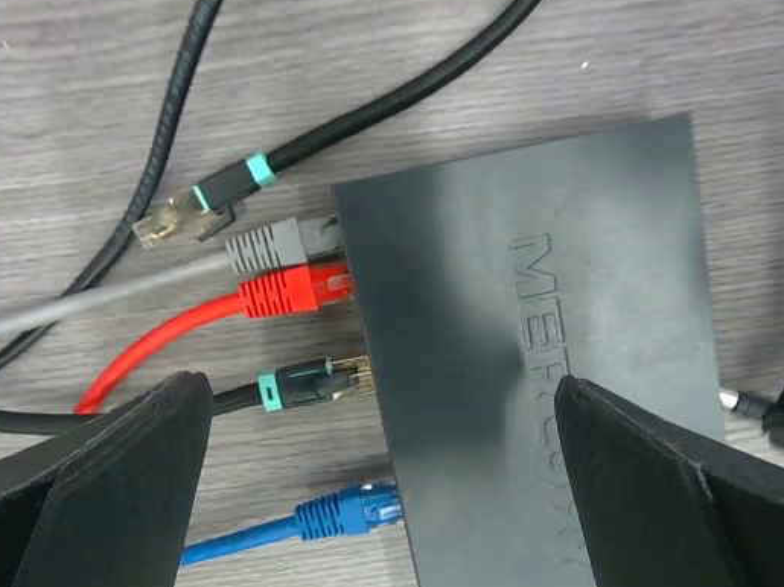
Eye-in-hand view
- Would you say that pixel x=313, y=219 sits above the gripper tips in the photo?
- yes
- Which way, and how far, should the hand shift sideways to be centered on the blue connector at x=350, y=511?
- 1 cm left
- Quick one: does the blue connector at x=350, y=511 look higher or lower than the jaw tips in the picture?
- lower
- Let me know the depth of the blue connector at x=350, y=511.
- approximately 18 cm
